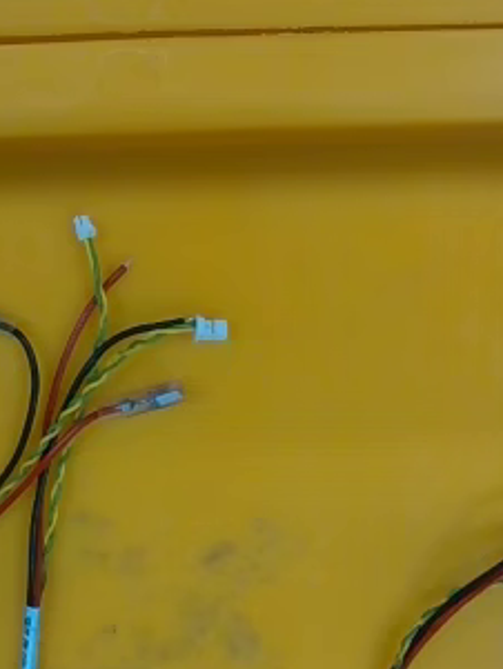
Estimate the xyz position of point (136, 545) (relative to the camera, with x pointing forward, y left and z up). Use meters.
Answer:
(0.241, 0.032, -0.059)

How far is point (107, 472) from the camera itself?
0.235m

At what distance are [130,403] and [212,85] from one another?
10.1 cm

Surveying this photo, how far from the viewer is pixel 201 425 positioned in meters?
0.233

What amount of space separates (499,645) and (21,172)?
18.8 centimetres

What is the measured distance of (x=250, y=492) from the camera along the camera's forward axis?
23.9 cm

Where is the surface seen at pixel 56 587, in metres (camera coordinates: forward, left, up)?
(0.243, 0.055, -0.072)

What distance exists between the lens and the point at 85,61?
149 millimetres

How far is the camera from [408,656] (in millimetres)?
252

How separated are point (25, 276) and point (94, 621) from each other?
0.101 metres

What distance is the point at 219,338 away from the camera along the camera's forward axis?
0.227 meters

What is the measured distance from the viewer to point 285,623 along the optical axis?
0.249 metres

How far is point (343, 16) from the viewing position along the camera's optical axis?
15.0 centimetres

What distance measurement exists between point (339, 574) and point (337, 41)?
0.152 m

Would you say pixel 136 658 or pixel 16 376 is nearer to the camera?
pixel 16 376

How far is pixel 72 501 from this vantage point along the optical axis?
23.7 centimetres

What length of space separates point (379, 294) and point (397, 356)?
0.057 feet

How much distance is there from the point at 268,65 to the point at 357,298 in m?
0.089

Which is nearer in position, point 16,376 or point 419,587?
point 16,376

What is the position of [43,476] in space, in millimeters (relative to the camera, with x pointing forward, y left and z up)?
(233, 56, -38)
